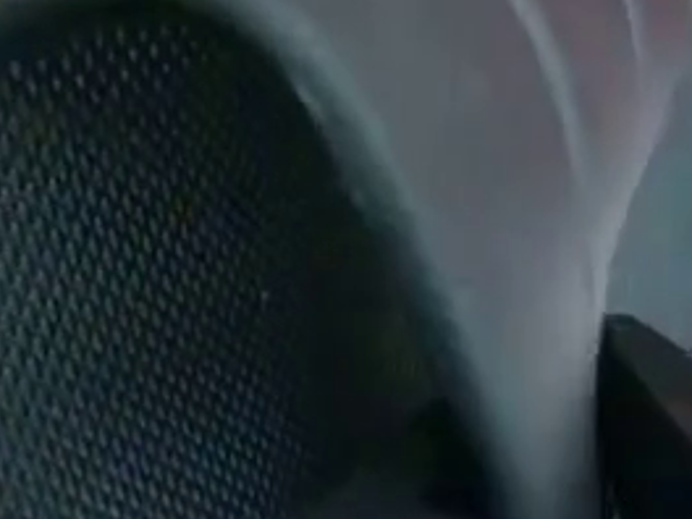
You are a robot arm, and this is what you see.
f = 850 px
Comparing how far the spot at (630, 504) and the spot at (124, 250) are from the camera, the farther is the spot at (124, 250).
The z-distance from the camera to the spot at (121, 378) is 0.11 metres.
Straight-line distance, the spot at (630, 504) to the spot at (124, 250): 0.06 metres.
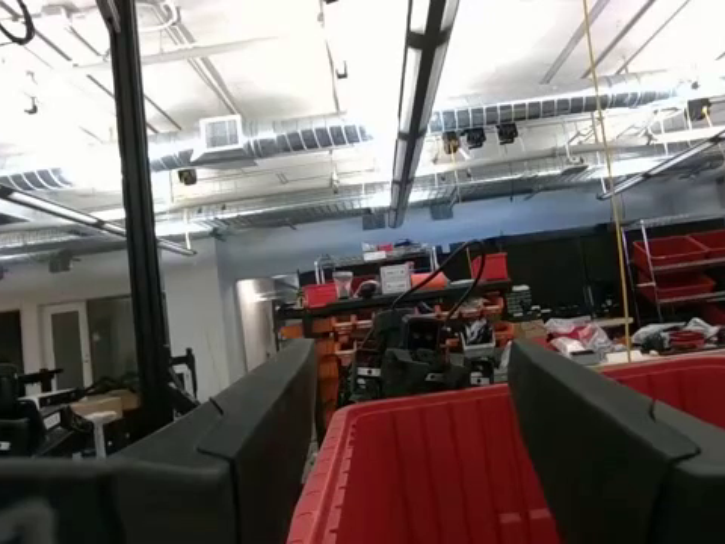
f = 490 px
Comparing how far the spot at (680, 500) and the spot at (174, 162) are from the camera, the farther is the spot at (174, 162).
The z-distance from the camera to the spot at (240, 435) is 0.06 metres.
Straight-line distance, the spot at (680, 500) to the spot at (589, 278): 4.79 metres.
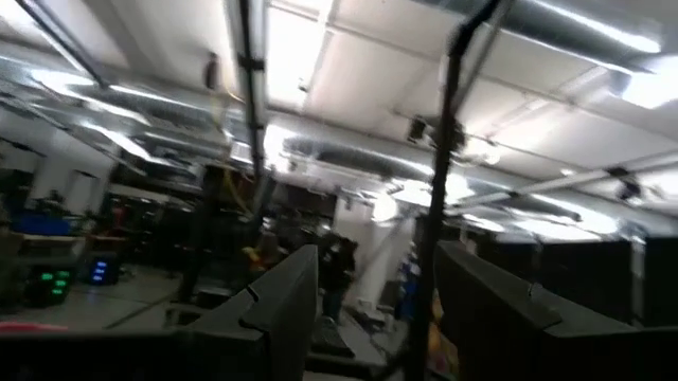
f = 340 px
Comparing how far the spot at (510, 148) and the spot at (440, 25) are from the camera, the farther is the spot at (510, 148).
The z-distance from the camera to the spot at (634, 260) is 2.24 metres.
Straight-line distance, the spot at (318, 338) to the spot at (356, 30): 2.35 metres.
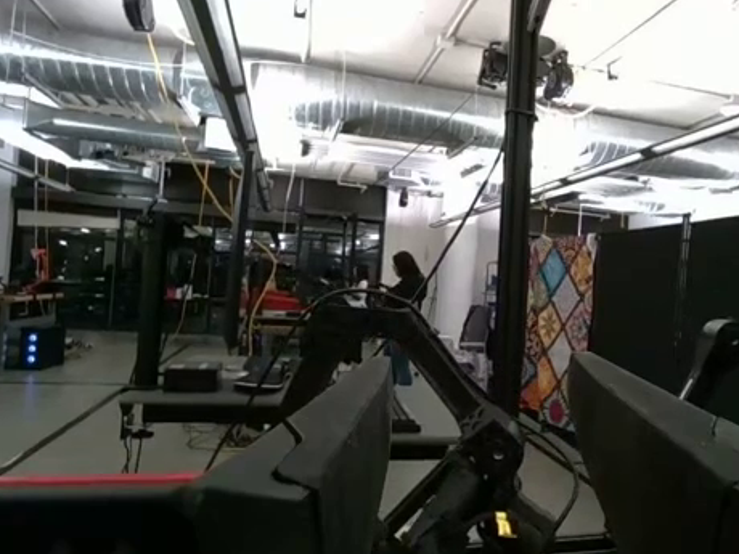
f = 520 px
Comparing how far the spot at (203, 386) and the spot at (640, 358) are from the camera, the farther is the spot at (640, 358).
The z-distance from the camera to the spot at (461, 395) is 0.61 metres.
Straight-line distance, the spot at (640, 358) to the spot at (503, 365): 2.80 metres.
